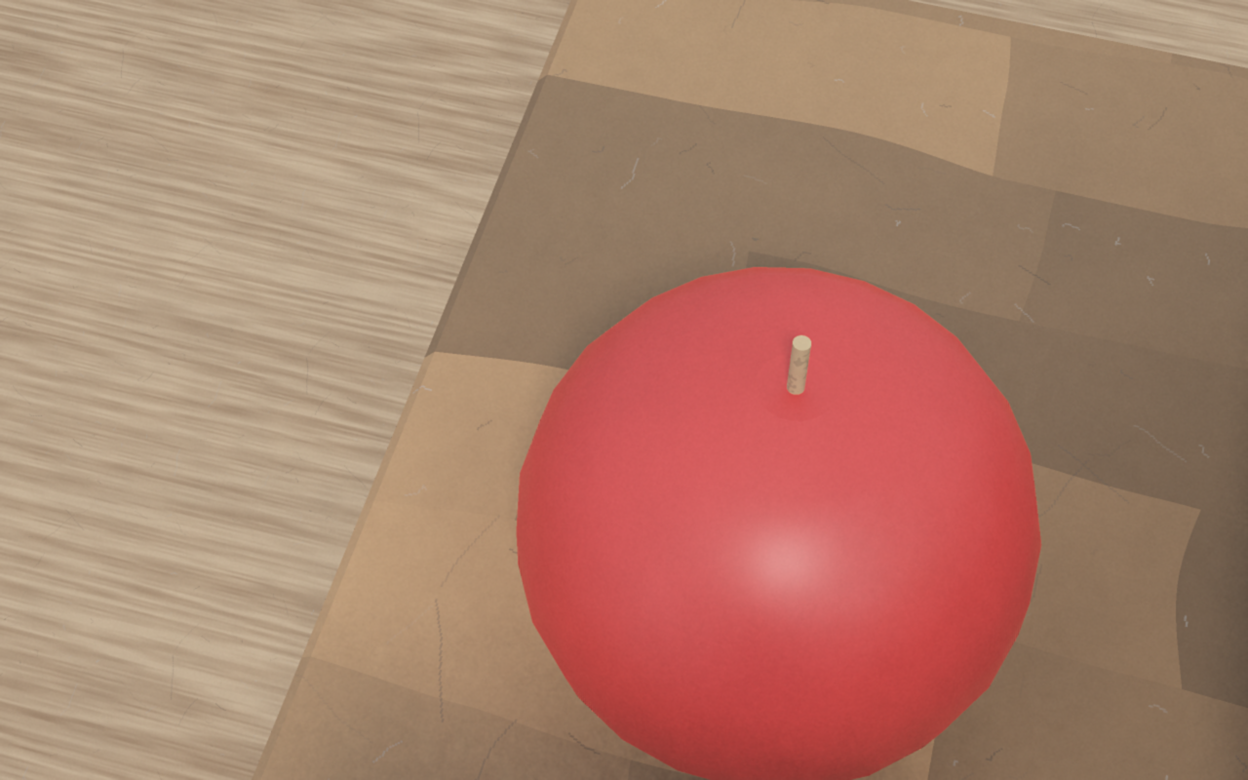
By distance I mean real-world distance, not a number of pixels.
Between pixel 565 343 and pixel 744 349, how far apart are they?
9.4 centimetres

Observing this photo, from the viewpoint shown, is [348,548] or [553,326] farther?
[553,326]

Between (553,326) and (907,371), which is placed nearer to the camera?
(907,371)

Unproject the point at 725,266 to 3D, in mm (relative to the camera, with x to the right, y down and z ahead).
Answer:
(19, -23, 388)

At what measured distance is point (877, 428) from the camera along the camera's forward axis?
281 millimetres

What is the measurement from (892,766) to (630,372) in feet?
0.28

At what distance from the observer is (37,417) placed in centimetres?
121.1

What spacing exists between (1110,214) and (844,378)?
0.438 ft

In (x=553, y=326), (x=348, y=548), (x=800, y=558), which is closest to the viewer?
(x=800, y=558)

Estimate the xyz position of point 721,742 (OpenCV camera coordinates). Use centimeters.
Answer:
(1.4, 4.9, 28.7)

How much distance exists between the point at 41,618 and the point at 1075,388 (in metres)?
0.87

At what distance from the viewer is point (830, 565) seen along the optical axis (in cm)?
27.4

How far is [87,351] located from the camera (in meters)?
1.24

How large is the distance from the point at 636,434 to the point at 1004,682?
9.2cm

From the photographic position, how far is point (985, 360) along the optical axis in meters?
0.38

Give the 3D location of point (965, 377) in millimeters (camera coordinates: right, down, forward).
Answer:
(49, -2, 294)

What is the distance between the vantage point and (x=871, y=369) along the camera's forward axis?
0.939ft

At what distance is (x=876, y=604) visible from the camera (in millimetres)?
276

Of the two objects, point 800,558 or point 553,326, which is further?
point 553,326

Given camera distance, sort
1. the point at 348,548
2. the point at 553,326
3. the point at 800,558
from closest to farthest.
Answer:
the point at 800,558
the point at 348,548
the point at 553,326

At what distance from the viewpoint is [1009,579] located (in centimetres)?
29.0

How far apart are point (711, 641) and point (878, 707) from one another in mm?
26

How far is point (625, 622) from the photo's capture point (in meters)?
0.28
